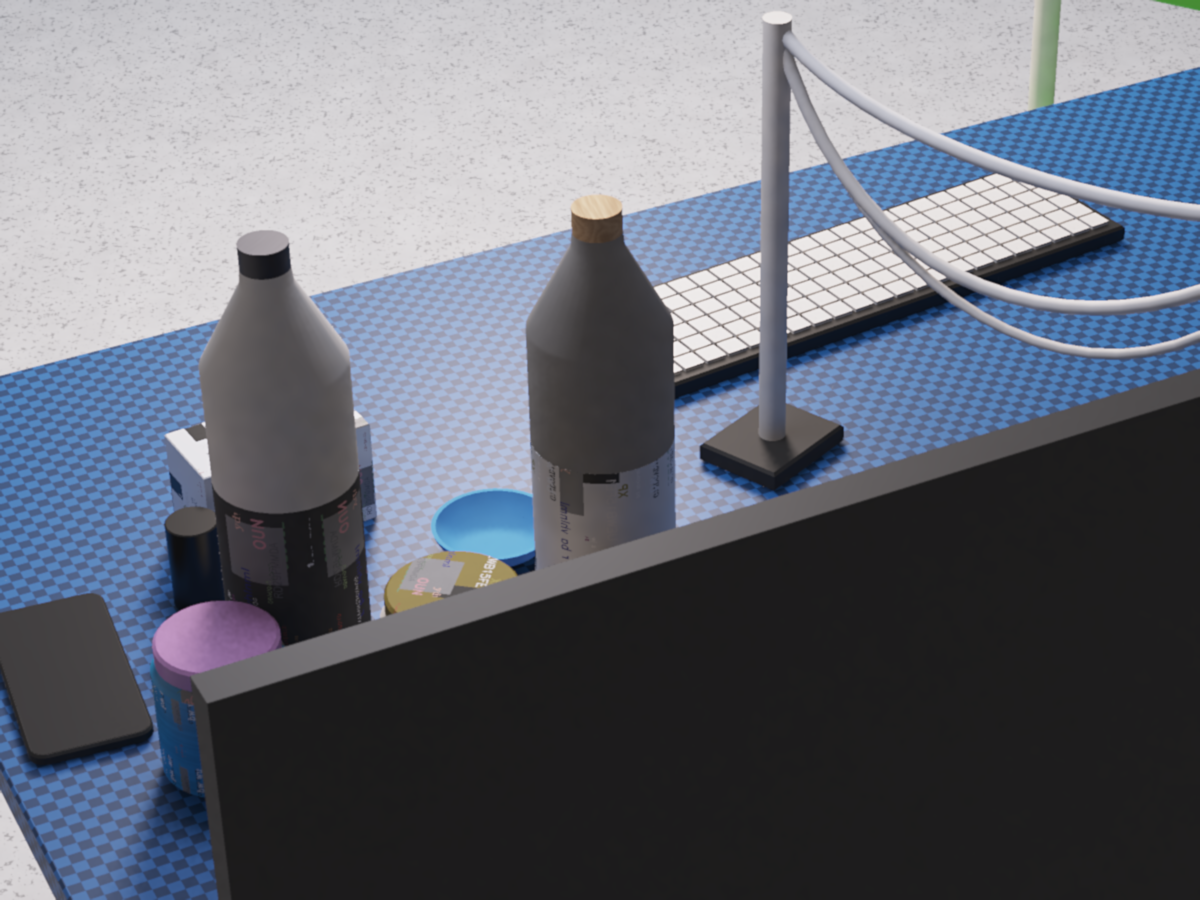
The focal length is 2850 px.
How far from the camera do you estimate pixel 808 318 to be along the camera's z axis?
2.114 m

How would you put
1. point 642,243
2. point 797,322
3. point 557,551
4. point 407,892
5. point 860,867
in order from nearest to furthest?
point 407,892, point 860,867, point 557,551, point 797,322, point 642,243

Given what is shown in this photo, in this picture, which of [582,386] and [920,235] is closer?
[582,386]

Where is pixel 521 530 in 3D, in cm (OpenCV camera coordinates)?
(-5.3, 5.4, 191.1)

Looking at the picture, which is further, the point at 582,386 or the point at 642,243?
the point at 642,243

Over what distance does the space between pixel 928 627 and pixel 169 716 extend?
1.819ft

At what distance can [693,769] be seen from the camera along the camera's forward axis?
4.129 ft

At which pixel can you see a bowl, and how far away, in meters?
(488, 524), 1.918 meters

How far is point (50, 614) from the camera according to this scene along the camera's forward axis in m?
1.837

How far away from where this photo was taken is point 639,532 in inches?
67.82

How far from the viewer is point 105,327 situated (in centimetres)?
371.2

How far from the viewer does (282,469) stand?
64.95 inches

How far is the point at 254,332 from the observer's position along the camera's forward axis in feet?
5.319

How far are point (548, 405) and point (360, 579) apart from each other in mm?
162

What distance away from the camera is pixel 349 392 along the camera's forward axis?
5.457 ft

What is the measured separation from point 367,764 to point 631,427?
0.541m

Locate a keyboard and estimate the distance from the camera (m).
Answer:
(870, 277), 2.165 m

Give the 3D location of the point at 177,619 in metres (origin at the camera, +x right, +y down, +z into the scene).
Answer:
(-0.249, 0.100, 1.682)

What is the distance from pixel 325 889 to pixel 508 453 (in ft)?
2.717
